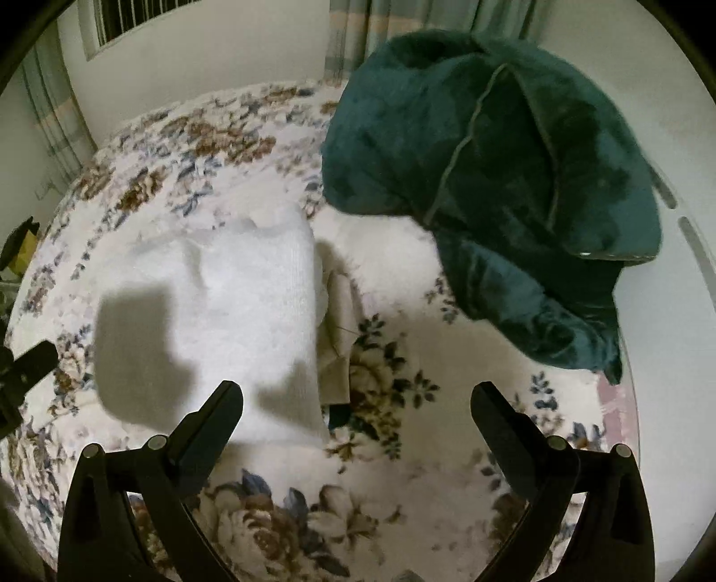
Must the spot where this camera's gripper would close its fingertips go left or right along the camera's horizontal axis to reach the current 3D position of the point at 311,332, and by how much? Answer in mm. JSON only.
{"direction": "left", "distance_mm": 32}

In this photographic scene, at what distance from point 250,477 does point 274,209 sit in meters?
0.452

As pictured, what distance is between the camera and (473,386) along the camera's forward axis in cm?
38.5

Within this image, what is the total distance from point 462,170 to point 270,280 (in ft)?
1.203

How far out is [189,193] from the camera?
0.498 metres

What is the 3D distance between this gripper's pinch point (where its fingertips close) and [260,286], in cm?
11.2

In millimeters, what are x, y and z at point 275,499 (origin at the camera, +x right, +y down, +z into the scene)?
(-107, 262, 289)

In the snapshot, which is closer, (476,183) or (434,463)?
(434,463)

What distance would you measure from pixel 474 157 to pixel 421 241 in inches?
7.19

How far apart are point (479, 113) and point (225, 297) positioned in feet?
1.690

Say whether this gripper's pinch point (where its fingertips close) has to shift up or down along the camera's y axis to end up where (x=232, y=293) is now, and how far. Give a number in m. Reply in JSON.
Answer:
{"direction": "up", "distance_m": 0.044}

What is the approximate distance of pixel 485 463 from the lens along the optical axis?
13.02 inches

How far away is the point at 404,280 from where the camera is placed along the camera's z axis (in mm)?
449

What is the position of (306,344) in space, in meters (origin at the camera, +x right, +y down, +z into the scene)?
(-0.033, 0.028, 0.186)

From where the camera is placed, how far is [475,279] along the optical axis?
1.388ft

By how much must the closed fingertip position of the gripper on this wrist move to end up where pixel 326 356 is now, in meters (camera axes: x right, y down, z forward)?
(-0.029, 0.016, 0.141)

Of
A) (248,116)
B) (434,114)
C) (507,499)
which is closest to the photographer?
(507,499)

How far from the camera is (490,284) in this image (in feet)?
1.372

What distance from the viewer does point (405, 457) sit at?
0.332 meters

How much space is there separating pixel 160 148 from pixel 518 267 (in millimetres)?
977

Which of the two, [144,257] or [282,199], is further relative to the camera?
[282,199]

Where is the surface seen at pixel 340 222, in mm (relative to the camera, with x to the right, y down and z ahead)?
(-27, -147, 489)

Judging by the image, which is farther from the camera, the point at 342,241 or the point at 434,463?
the point at 342,241

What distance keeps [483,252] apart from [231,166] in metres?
0.565

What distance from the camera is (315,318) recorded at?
196 mm

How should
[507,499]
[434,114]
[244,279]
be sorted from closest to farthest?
[244,279]
[507,499]
[434,114]

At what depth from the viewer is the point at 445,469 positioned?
326 millimetres
